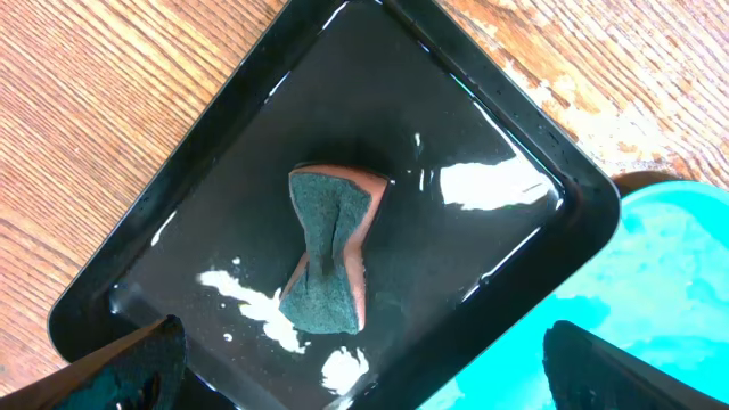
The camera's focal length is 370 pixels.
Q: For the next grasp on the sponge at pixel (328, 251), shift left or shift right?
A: Left!
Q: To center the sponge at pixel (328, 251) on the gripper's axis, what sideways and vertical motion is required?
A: Go 0.8 inches to the left and 1.5 inches down.
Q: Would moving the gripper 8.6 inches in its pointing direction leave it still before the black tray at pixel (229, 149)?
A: Nope.
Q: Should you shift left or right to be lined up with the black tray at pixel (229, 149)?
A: Hmm, left.
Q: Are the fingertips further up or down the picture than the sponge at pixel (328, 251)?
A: In the picture, the fingertips appear further down.
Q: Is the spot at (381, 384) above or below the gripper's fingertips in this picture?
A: In the picture, the spot at (381, 384) is below the gripper's fingertips.
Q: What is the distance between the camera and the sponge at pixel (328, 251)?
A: I'd say 7.9 inches.
